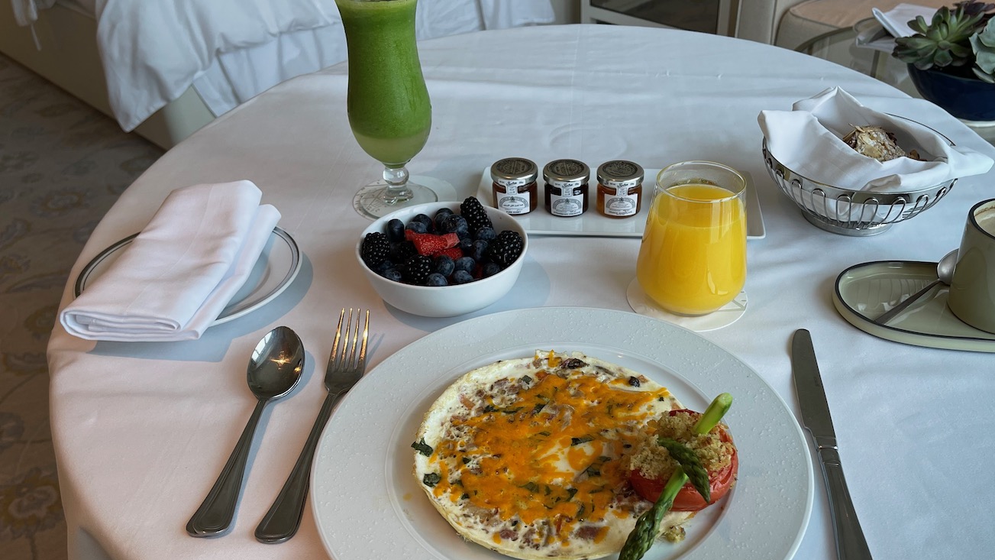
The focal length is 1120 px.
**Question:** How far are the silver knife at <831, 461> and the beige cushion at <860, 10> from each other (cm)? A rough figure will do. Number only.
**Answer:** 148

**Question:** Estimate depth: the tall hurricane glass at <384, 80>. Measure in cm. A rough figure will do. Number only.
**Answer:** 92

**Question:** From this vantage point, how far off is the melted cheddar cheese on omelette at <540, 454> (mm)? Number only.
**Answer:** 672

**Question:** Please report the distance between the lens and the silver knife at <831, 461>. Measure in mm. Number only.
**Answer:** 696

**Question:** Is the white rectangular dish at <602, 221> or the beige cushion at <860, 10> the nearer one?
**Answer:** white rectangular dish

